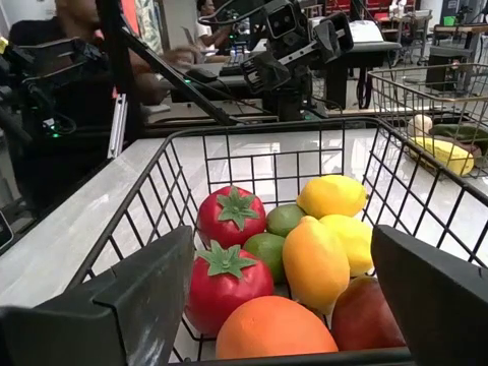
1. Advance the TCP 20 cm along its approach direction: would it remain short of the green round fruit located at (x=264, y=244)?
no
2. In the wrist camera image, what side-to-side and up-down translation aligns the tool tip with the orange located at (x=271, y=328)?
0.0 cm left, then 8.4 cm down
3. At what distance from the camera does the orange located at (x=271, y=328) appear?
18.3 cm
4. pointing at the green round fruit located at (x=264, y=244): required horizontal and vertical move
0.1 cm left, then 10.1 cm down
